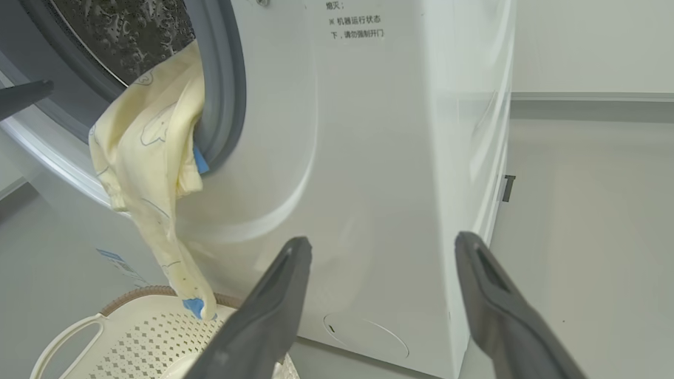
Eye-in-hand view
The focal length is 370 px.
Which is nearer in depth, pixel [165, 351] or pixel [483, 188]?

Pixel [483, 188] is nearer the lens.

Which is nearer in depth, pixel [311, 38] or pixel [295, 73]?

Pixel [311, 38] is nearer the lens.

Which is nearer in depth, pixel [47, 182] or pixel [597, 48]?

Pixel [47, 182] is nearer the lens.

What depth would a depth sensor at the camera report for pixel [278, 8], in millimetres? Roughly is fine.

That's 209 mm.

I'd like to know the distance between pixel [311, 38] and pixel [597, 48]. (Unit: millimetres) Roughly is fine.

I get 642 mm.

